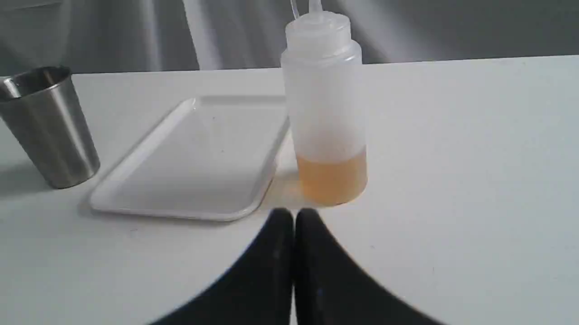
Say the depth of the bottle at (328, 118). 13.4 inches
What's the camera's distance to the spot at (150, 148)? 20.9 inches
Is the tray at (199, 158) less than 10 inches away from where the picture was taken? No
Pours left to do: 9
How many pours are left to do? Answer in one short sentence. There are 9 pours left to do.
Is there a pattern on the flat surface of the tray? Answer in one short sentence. No, the tray's surface is plain.
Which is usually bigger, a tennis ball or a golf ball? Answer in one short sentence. A tennis ball is bigger than a golf ball.
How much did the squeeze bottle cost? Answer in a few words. Can't tell from the photo.
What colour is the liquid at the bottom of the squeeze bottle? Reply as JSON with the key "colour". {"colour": "amber"}
